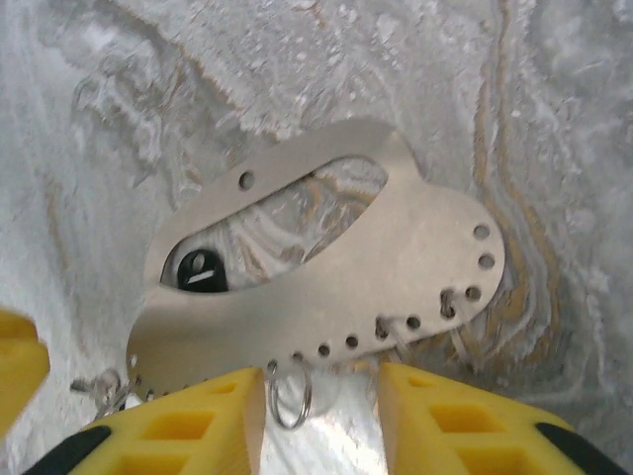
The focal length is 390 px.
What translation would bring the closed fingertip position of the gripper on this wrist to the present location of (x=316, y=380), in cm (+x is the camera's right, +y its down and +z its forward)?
(-0.1, 1.2, 3.5)

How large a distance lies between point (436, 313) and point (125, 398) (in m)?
0.144

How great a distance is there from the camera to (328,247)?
13.3 centimetres

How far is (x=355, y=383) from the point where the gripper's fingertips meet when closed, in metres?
0.032

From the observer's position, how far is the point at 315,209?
13.8cm

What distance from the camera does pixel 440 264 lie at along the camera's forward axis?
11.3 centimetres

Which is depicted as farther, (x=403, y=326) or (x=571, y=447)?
(x=403, y=326)

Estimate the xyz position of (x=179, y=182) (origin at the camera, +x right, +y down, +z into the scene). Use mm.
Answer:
(-63, -25, 177)

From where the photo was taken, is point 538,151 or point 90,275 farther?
point 90,275

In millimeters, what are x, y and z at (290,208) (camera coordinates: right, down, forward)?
(-10, -11, 143)

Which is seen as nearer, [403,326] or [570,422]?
[570,422]

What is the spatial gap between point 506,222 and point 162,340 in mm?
135

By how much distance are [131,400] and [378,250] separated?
0.132 metres

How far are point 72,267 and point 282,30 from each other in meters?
0.166

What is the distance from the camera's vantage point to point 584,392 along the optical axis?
0.303ft

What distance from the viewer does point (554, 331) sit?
9.7 cm

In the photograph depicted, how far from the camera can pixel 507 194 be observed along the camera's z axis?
107 millimetres

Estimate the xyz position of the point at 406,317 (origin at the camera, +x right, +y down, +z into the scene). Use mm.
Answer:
(27, 24, 116)

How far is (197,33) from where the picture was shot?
0.612 ft

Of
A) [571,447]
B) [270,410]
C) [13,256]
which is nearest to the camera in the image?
[571,447]

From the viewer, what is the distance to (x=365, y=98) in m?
0.134

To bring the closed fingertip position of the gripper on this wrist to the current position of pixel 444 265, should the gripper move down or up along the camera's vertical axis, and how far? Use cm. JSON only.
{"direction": "up", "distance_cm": 2.7}

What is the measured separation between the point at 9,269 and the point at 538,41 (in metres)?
0.308

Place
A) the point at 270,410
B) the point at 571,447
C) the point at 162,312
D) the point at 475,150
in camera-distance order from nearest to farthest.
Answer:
the point at 571,447 < the point at 475,150 < the point at 270,410 < the point at 162,312

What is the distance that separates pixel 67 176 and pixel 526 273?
0.804 feet

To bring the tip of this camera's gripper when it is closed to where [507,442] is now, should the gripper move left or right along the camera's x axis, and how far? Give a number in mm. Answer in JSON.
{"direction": "right", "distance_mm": 28}

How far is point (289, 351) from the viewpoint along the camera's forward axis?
13.4 cm
